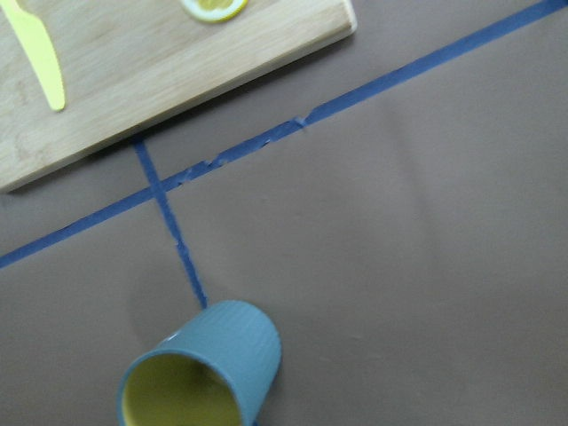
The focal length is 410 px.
Operator: Q: distance between the spot at pixel (x=171, y=98) and the spot at pixel (x=284, y=18)? I need it in millimeters. Just the number.
Robot: 98
Operator: Is the spot at pixel (x=342, y=74) further away from the camera than the spot at pixel (x=53, y=412)?
Robot: nope
Operator: Estimate how far from the lens the spot at pixel (x=499, y=350) is. I need it in millimeters. Just the number.
Robot: 291
Operator: What depth does the camera see the spot at pixel (x=171, y=98) at? I need it in millimeters. Just the number.
Robot: 298
Operator: Roughly how far is the spot at pixel (x=526, y=109) from the spot at pixel (x=474, y=256) in the actual scene? I need it in millimeters. Just the number.
Robot: 103
Operator: what is distance between the spot at pixel (x=342, y=74) and the spot at pixel (x=53, y=412)
I need it in millimeters. Just the number.
Robot: 413
